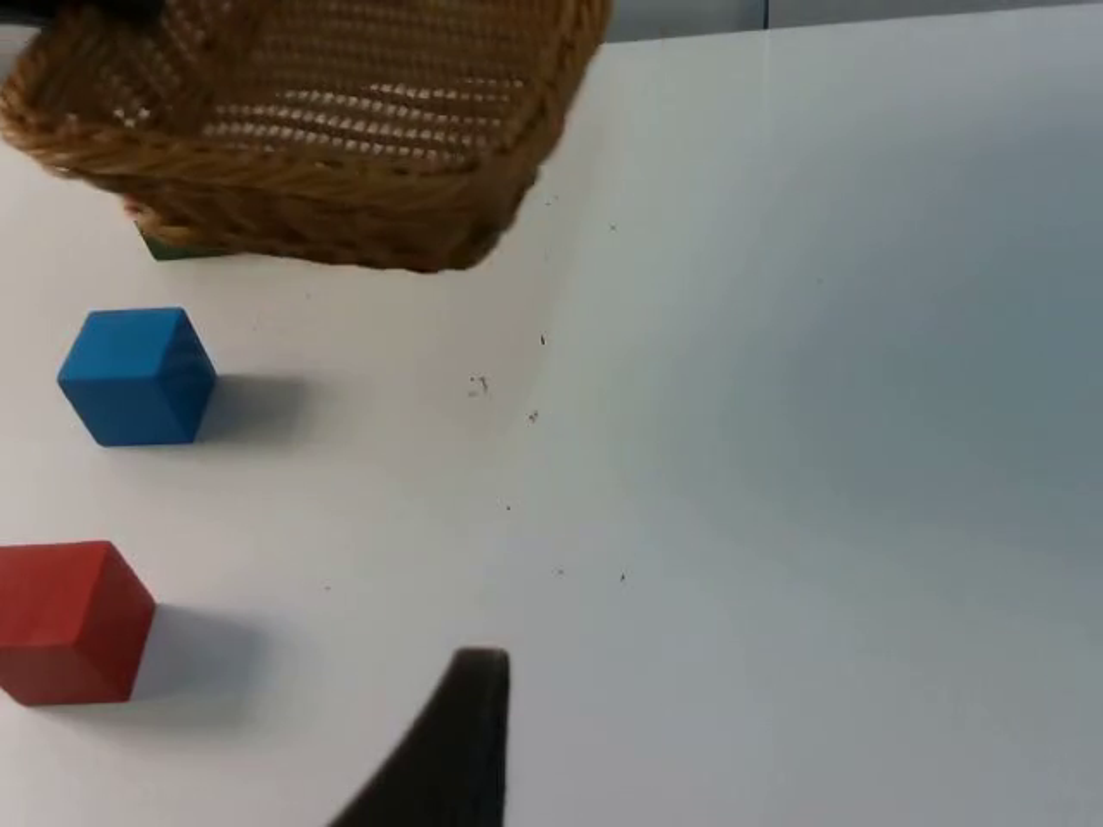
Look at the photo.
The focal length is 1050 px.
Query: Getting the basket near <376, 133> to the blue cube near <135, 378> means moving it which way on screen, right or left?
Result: Left.
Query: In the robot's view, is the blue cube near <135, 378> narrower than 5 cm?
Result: No.
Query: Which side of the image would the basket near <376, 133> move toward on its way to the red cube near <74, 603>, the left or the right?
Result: Left.
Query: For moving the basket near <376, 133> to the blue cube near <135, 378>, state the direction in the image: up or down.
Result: Down.
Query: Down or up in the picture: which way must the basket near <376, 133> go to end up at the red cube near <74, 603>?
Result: Down.
